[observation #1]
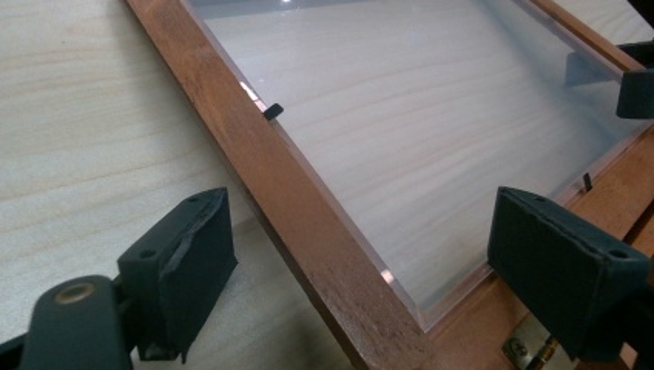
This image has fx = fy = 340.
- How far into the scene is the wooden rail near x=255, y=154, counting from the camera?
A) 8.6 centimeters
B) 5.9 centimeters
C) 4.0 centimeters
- A
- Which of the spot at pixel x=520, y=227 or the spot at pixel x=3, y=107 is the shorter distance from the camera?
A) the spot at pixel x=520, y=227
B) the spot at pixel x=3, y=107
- A
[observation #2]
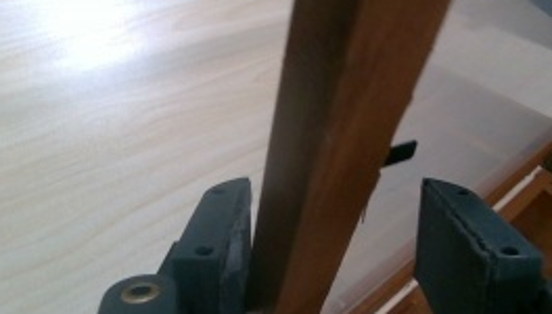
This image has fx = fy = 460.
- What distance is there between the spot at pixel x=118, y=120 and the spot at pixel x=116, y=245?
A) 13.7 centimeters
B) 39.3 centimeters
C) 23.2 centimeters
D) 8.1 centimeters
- D
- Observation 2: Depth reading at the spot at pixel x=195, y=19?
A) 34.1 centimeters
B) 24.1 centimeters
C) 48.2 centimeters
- A
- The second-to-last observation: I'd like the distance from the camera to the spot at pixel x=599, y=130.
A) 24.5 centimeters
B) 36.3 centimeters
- A
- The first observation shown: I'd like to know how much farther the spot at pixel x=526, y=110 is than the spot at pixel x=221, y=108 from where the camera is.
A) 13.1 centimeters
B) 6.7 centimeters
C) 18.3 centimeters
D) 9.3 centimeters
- A
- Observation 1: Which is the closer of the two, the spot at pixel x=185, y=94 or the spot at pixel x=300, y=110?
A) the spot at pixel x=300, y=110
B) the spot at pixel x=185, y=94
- B
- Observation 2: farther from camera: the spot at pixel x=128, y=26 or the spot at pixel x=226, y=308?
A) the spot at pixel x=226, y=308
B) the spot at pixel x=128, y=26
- B
